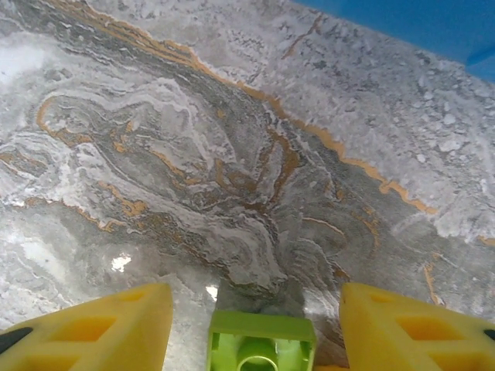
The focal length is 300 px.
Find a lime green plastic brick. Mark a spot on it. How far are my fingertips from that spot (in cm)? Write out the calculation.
Where the fingertips would meet: at (255, 300), depth ≈ 9.3 cm
Lime green plastic brick: at (246, 342), depth ≈ 9.5 cm
Ahead = object depth - fingertip depth = 9.5 - 9.3 = 0.2 cm
Right of the fingertips ≈ -0.3 cm
Down from the fingertips ≈ 1.4 cm
Straight-line distance = √(ahead² + right² + down²) = √(0.2² + (-0.3)² + 1.4²) = 1.4 cm
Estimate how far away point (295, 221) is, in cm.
9.5
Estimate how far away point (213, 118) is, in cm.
8.9
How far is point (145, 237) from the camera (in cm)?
9.7
